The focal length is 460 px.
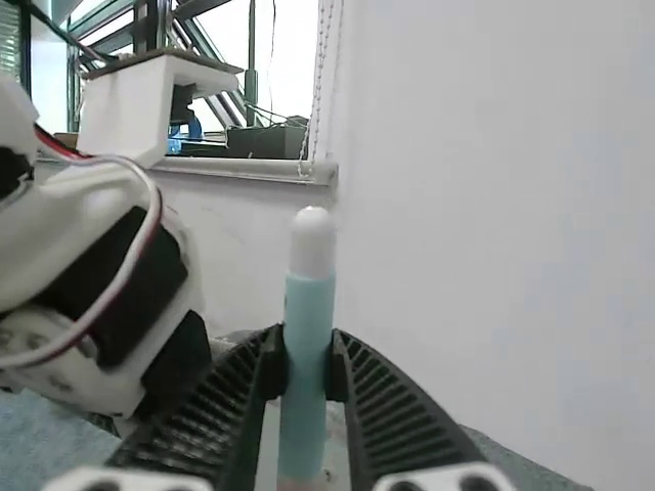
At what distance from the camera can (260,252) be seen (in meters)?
0.757

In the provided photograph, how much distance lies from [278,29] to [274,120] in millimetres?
196

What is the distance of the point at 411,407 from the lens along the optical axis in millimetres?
95

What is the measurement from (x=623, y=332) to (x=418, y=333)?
0.209 meters

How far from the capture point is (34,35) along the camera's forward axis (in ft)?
7.199

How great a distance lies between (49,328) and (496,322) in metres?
0.427

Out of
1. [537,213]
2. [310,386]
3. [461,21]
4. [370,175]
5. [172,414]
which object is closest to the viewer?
[172,414]

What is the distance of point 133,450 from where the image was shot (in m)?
0.080

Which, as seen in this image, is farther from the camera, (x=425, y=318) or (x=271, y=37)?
(x=271, y=37)

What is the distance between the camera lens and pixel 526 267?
1.430 ft

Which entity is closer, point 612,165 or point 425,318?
point 612,165

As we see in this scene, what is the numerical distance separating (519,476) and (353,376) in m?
0.383

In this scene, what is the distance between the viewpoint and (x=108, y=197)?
0.340ft

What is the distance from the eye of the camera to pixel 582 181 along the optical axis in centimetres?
39.9

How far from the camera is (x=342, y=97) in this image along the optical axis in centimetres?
61.1

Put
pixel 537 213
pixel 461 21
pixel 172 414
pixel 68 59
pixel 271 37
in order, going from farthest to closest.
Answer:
pixel 68 59, pixel 271 37, pixel 461 21, pixel 537 213, pixel 172 414

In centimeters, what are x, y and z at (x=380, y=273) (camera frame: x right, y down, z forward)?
(5.2, 3.4, 57.0)

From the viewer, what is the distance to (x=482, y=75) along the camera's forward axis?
0.465 meters

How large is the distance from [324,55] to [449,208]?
0.295 meters

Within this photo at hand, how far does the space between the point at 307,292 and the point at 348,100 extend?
527mm

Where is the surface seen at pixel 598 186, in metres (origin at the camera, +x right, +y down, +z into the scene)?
(0.219, -0.050, 0.390)

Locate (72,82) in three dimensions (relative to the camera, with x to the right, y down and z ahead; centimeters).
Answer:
(-134.7, -83.0, 234.3)

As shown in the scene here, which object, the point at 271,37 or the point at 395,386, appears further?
the point at 271,37
